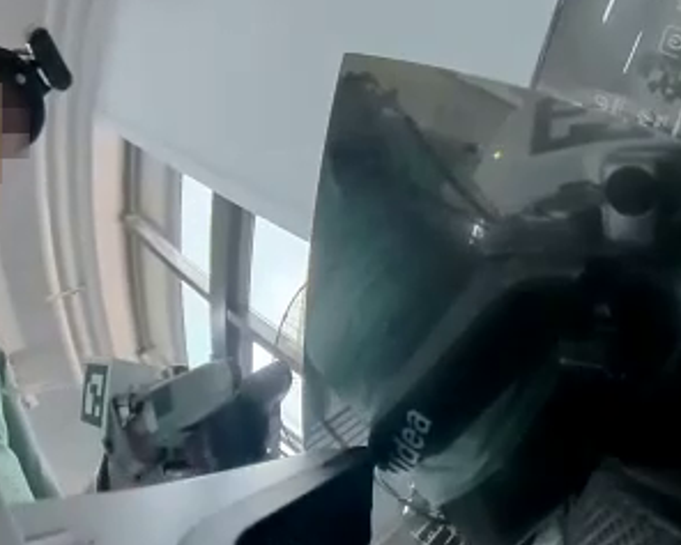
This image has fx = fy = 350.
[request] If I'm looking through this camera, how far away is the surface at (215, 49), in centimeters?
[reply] About 156.5 cm.
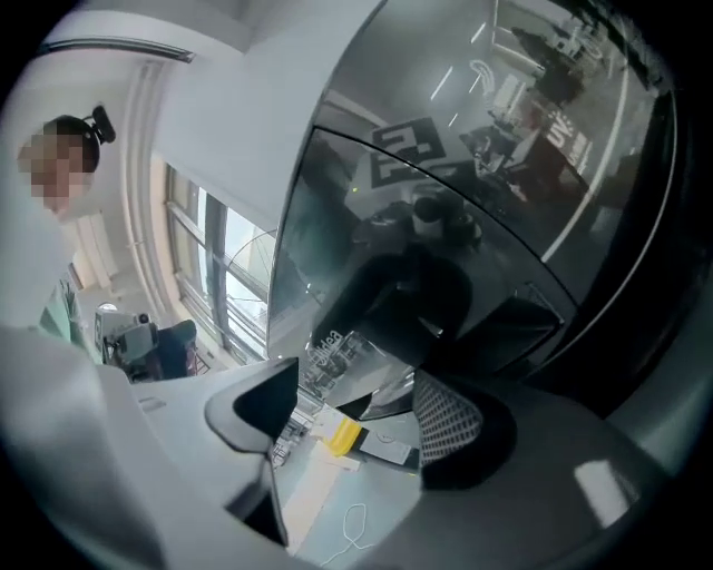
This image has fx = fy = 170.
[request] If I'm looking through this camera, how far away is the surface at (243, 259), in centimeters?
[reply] About 168.3 cm.
